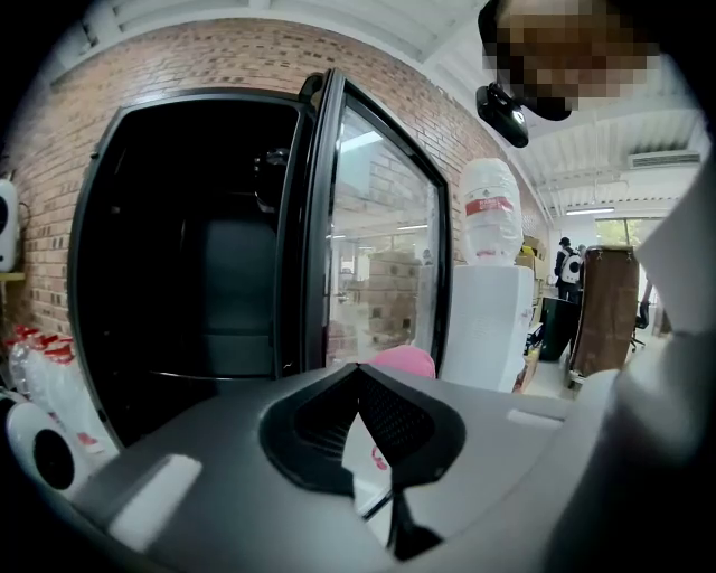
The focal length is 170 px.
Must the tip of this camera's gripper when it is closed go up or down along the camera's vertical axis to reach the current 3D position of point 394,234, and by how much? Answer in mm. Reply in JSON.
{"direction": "up", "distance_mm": 135}

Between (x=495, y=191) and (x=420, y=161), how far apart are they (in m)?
0.475

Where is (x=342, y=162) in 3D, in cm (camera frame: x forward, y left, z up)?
(18.3, 1.9, 14.9)

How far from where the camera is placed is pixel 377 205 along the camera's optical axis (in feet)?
0.790

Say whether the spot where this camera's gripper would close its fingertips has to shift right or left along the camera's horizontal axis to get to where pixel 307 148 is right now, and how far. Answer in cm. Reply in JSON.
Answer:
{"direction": "left", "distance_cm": 5.8}

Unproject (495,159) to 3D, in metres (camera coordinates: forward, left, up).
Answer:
(0.489, -0.567, 0.512)

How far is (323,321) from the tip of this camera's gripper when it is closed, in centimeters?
5.2

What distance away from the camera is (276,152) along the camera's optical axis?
0.639 feet

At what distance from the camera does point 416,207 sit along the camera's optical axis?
1.040 feet

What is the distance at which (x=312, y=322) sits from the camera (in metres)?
0.134

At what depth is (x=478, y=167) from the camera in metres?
0.533

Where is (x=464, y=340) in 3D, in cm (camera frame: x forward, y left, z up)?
(59.8, -43.2, -23.6)

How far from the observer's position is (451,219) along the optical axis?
37.3cm

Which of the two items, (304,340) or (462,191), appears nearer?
(304,340)

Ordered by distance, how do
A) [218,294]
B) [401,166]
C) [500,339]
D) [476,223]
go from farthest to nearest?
[476,223] → [500,339] → [218,294] → [401,166]

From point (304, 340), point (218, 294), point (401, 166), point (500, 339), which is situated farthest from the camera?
point (500, 339)

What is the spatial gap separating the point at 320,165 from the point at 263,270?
0.399 m

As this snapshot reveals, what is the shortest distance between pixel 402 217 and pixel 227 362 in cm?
59.6

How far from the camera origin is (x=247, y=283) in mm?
426

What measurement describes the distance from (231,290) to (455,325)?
2.670ft

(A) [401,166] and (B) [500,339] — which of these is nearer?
(A) [401,166]

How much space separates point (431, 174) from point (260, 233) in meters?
0.465

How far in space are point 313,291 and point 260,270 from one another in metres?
0.392

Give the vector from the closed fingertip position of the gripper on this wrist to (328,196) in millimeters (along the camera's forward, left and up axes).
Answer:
(27, 34, 129)

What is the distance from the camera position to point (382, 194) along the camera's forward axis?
0.245m

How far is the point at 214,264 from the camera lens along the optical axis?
384 mm

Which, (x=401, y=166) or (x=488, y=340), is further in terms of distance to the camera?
(x=488, y=340)
